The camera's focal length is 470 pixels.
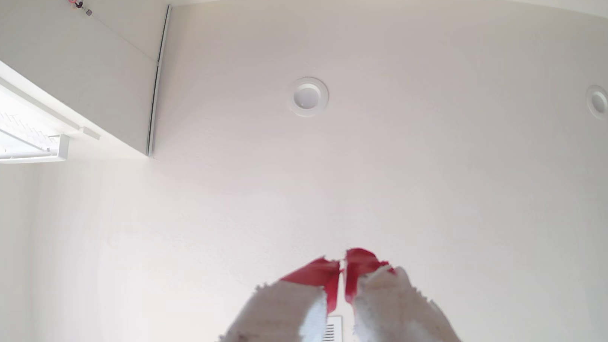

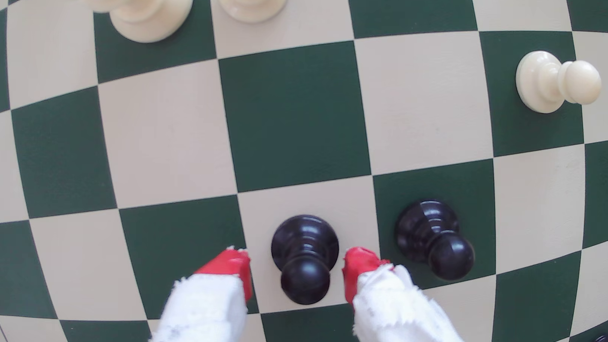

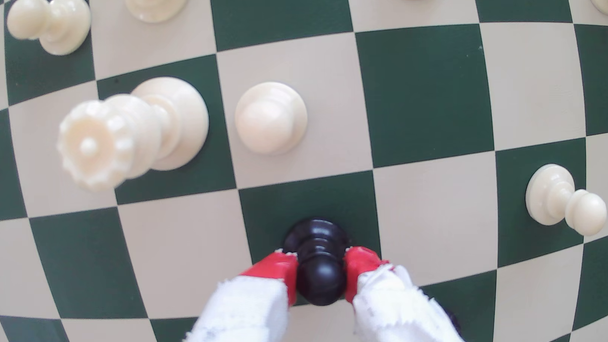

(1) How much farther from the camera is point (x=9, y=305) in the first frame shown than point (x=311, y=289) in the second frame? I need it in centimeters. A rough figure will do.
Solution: 46 cm
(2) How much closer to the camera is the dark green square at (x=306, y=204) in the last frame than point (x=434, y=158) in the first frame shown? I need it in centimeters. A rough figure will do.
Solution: 39 cm
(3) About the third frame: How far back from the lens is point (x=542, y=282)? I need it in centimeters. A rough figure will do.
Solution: 13 cm
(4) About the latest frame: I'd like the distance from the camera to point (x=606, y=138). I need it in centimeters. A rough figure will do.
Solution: 12 cm
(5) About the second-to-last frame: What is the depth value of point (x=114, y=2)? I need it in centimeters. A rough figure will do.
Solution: 8 cm
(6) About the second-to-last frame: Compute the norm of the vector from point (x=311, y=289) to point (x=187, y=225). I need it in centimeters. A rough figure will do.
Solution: 5 cm
